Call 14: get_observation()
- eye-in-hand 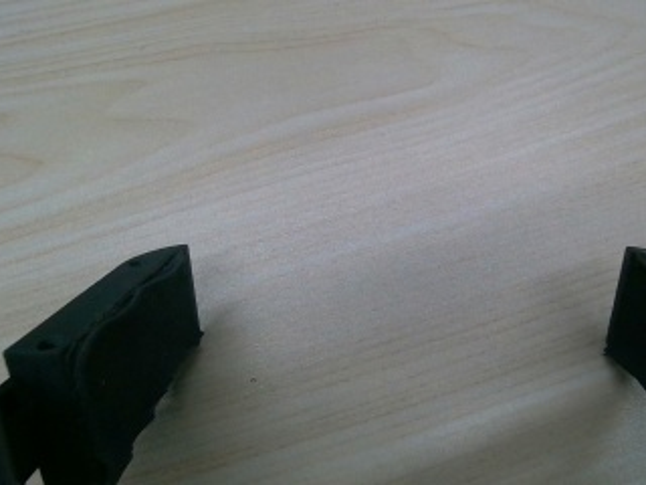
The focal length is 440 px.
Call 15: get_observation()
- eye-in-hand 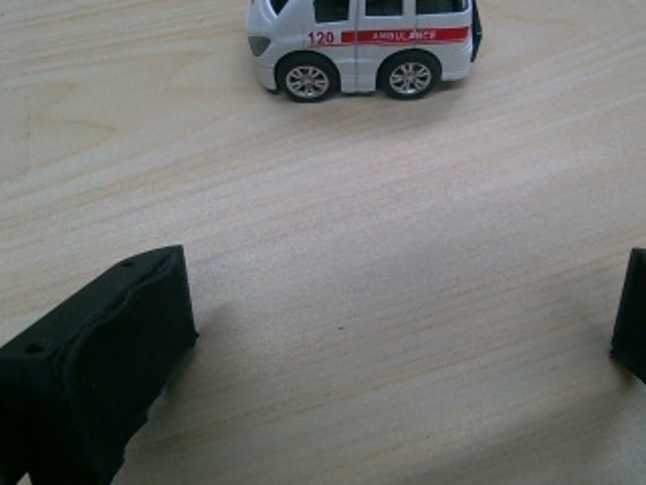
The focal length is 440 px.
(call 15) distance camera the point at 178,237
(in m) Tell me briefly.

The depth is 0.112 metres.

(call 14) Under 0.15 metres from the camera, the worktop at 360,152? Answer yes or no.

Yes.

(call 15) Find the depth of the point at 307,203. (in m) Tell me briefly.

0.113 metres, roughly.

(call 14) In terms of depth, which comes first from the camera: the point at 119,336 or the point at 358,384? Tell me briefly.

Should be the point at 119,336.

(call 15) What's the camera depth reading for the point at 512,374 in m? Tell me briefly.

Maybe 0.089 metres.

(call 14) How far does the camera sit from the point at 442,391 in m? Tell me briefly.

I'd say 0.090 metres.

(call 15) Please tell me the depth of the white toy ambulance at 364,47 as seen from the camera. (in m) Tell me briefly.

I'd say 0.111 metres.

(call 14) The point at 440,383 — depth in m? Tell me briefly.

Somewhere near 0.091 metres.

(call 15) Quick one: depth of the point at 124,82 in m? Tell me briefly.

I'd estimate 0.137 metres.

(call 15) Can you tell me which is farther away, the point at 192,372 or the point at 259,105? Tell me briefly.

It would be the point at 259,105.

